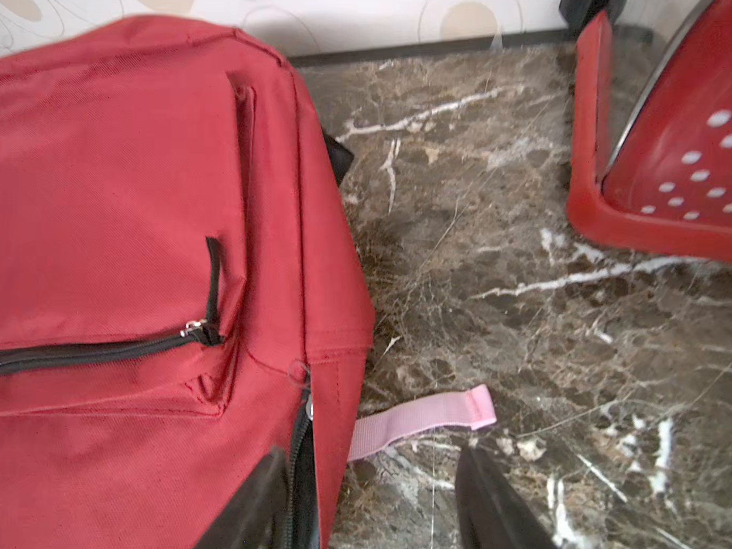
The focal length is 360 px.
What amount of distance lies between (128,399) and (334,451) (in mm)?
120

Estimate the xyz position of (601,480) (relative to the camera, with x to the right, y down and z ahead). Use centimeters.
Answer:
(14.0, 11.5, 21.2)

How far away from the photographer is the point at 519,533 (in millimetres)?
66

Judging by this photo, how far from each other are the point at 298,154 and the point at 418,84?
0.19m

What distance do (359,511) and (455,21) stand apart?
42.0 cm

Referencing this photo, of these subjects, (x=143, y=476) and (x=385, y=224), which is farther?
(x=385, y=224)

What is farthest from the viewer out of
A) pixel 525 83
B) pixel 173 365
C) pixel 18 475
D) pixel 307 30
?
pixel 307 30

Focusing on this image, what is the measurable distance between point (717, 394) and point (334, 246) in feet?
0.78

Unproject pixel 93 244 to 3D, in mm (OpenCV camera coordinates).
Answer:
(-172, -18, 228)

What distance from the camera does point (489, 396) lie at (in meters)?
0.24

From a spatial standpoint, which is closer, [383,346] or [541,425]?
[541,425]

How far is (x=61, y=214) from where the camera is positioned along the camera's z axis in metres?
0.24

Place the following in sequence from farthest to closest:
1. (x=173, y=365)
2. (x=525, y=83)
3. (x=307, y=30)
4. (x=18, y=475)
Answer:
(x=307, y=30)
(x=525, y=83)
(x=18, y=475)
(x=173, y=365)

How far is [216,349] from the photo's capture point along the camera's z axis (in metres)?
0.19

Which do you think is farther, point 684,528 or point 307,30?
point 307,30

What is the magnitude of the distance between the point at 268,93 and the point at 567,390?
257mm

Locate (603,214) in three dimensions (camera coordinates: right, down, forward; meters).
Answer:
(0.151, -0.036, 0.222)

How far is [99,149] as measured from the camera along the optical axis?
23.7cm

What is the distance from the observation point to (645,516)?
201mm

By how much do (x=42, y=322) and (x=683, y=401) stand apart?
1.304ft

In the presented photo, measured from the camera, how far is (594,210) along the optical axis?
225mm

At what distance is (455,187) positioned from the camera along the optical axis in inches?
11.69

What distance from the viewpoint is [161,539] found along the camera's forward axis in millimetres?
182
